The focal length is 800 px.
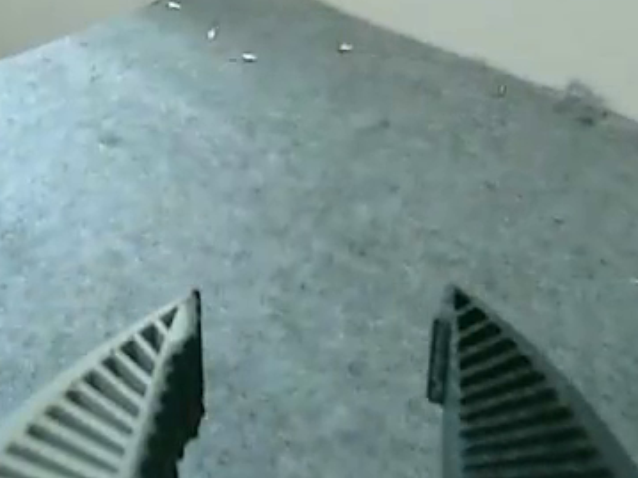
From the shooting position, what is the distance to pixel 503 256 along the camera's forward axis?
1.234 feet

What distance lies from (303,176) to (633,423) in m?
0.191

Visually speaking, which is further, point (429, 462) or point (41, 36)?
point (41, 36)

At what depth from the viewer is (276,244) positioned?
369 mm

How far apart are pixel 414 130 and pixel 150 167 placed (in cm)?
15.3

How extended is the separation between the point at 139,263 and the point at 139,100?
145 millimetres

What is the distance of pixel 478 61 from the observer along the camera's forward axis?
1.745ft

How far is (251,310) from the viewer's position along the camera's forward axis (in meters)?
0.336

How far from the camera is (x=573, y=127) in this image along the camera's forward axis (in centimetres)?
47.3

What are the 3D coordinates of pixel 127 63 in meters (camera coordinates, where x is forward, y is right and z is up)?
(0.494, -0.121, 0.111)

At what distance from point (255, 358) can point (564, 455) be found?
22.3cm

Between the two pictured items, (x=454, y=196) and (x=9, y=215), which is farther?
(x=454, y=196)

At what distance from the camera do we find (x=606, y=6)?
470 mm

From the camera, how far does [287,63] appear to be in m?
0.509

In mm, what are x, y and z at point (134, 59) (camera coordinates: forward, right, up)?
(499, -118, 114)

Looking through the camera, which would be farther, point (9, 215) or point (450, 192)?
point (450, 192)

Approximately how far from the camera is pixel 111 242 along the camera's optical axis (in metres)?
0.361

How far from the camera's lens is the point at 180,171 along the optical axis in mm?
408

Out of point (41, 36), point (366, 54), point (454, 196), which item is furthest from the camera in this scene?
point (41, 36)

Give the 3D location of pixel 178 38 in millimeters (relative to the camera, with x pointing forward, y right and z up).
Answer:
(525, -94, 135)

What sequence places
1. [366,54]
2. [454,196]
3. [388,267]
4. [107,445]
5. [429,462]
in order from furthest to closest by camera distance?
[366,54] → [454,196] → [388,267] → [429,462] → [107,445]

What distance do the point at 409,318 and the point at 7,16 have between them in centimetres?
74.2

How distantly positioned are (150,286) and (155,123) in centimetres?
13.3
